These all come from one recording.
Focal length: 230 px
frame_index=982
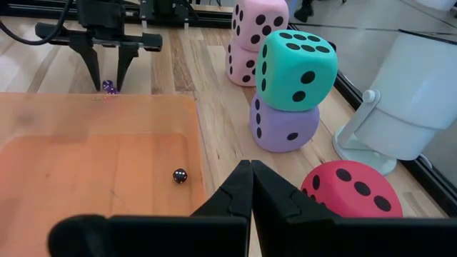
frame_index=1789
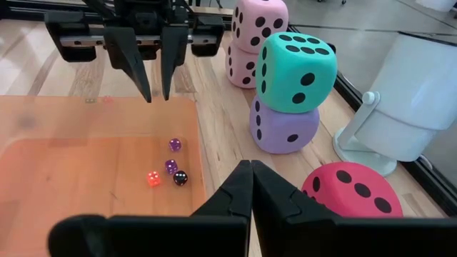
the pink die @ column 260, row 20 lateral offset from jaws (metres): right by 0.04
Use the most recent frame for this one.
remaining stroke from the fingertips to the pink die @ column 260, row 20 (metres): 0.32
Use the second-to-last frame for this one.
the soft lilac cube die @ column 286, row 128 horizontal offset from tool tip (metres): right by 0.07
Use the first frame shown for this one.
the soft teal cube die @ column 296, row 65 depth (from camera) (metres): 0.26
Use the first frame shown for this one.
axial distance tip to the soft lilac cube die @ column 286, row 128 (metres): 0.21
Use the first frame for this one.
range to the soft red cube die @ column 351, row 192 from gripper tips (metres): 0.18
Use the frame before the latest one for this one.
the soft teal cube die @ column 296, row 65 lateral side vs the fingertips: right
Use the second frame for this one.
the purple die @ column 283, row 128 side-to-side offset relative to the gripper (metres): right by 0.06
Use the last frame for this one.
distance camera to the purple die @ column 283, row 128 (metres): 0.32
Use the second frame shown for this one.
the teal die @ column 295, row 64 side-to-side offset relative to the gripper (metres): right by 0.06
